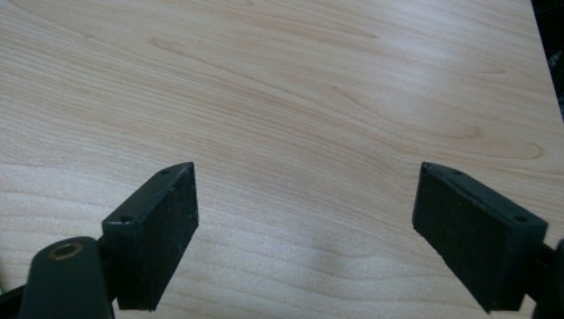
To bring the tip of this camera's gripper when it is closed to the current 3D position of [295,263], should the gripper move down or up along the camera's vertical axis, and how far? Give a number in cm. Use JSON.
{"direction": "down", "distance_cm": 4.0}

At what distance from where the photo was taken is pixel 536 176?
0.577ft

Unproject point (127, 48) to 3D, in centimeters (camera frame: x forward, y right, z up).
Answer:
(17.1, -9.1, 6.7)

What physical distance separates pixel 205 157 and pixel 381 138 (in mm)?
101

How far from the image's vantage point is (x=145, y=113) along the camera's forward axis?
0.507 feet

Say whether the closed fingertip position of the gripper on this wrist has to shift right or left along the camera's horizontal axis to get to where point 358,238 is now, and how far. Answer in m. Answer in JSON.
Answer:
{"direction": "right", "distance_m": 0.030}

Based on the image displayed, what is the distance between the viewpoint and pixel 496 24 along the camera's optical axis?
0.771ft

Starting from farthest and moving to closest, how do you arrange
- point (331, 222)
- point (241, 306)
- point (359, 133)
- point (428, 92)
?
point (428, 92) → point (359, 133) → point (331, 222) → point (241, 306)

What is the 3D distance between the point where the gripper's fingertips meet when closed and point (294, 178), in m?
0.04

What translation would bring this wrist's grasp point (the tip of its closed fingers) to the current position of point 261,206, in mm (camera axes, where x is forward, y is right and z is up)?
(30, -19, -15)

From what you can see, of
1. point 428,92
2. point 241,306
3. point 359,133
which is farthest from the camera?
point 428,92

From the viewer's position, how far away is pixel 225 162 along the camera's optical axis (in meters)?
0.15

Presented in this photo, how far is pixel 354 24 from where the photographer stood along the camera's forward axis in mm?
208

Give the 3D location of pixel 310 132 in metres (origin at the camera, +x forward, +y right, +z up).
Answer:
(0.165, 0.017, 0.016)

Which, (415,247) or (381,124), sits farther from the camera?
(381,124)

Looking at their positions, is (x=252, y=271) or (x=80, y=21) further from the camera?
(x=80, y=21)

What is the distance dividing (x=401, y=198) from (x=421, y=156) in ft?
0.11

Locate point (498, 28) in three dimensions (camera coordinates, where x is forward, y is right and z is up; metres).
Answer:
(0.233, 0.177, 0.107)

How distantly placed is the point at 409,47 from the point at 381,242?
5.69 inches

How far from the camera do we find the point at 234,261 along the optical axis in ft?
0.43

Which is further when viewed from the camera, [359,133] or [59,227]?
[359,133]

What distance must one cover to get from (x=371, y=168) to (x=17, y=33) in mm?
215

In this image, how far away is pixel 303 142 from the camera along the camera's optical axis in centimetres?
16.1

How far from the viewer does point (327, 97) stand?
17.7 cm

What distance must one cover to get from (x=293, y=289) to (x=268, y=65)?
128mm

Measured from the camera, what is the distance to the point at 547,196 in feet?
0.56

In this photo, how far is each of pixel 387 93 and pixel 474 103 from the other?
6.3 centimetres
